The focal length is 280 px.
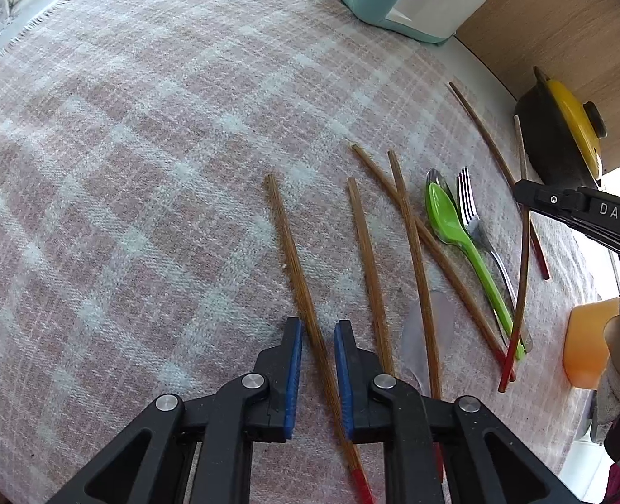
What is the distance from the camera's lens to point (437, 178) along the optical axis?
161mm

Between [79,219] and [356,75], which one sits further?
[356,75]

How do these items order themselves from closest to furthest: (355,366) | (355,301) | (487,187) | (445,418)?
(445,418) < (355,366) < (355,301) < (487,187)

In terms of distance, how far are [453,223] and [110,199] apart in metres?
0.199

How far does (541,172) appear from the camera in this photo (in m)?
0.249

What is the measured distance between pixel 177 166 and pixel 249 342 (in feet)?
0.296

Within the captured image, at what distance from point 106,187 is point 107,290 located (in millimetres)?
50

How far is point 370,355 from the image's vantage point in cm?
9.3

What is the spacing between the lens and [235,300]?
0.395ft

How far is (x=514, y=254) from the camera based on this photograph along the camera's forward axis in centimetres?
19.9

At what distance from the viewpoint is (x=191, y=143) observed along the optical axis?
127 mm

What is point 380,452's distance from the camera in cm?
12.8

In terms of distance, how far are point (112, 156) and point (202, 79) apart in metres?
0.069

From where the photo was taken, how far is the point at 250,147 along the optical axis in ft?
0.446

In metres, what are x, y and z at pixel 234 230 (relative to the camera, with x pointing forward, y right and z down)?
(0.126, -0.035, -0.010)

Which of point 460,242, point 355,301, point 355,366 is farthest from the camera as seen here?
point 460,242

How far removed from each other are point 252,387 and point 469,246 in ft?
0.528

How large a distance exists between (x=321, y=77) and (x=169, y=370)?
192 mm

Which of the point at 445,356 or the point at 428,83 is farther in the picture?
the point at 428,83

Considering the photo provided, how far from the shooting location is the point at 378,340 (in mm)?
138

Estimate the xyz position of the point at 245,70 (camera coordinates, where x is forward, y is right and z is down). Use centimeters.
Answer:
(14.5, -4.0, -11.3)

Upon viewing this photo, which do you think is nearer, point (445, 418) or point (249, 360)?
point (445, 418)

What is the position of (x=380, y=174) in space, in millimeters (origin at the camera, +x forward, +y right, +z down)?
(156, 41, -46)
